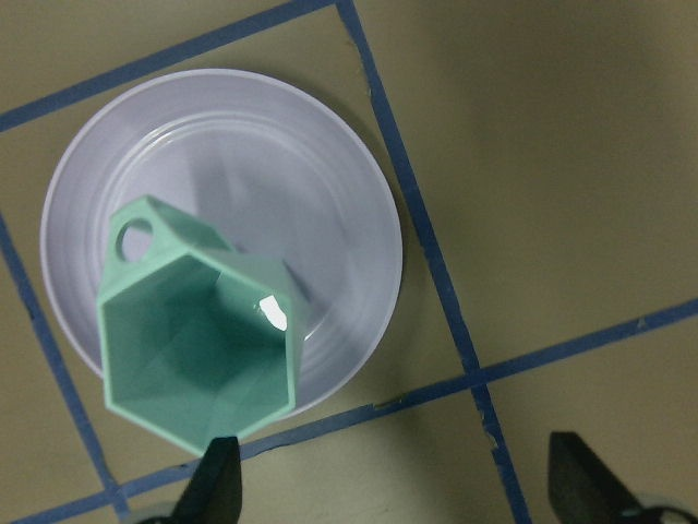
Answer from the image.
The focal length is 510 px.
Does the cup at (196, 338) appear on the left or right relative to the tool tip? Left.
What's the z-distance of the cup at (196, 338) from the camera? Approximately 0.280 meters.
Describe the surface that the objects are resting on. It is a plain brownish-tan surface marked with lines of dark blue tape.
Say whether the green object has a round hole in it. Yes, it does.
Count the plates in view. One plate.
How far apart are the fingertips and the plate at (327, 186)? Approximately 0.166 meters.
